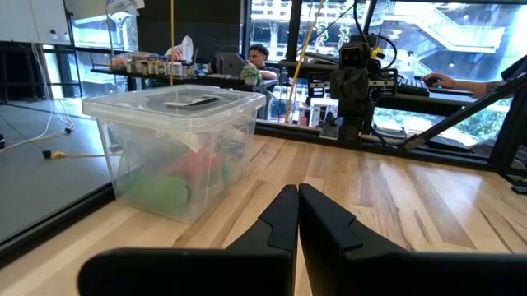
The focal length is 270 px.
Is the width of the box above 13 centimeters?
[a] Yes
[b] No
a
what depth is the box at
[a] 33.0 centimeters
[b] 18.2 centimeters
a
